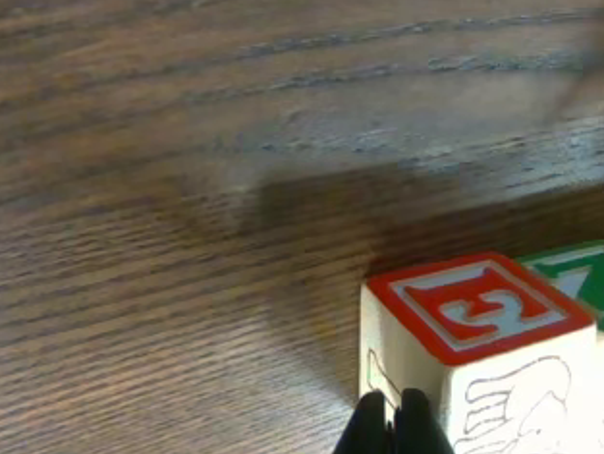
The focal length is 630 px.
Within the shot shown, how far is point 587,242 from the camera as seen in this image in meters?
0.13

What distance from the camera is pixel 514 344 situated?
92mm

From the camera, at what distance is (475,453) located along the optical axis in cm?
9.5

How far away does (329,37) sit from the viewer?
0.10 m

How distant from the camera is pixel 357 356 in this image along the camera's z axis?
0.392 ft

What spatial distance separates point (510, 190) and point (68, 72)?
78 mm

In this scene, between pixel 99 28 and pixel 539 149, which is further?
pixel 539 149

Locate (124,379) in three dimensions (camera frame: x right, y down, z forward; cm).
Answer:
(-2.7, 2.4, 10.5)

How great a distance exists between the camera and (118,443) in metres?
0.11

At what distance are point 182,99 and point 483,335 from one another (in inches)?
2.22

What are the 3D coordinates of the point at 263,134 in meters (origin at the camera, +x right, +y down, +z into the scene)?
(-0.005, -0.014, 0.097)

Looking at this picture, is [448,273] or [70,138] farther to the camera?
[448,273]

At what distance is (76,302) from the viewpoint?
0.321 ft

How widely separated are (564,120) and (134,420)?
9.4cm

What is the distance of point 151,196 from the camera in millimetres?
95

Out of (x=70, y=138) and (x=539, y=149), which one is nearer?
(x=70, y=138)

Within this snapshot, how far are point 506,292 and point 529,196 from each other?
0.03 metres

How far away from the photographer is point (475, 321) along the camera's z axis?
0.321ft

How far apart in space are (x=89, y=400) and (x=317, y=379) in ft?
0.12

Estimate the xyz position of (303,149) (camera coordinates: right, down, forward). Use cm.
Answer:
(0.1, -1.2, 10.0)

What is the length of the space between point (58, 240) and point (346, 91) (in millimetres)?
47
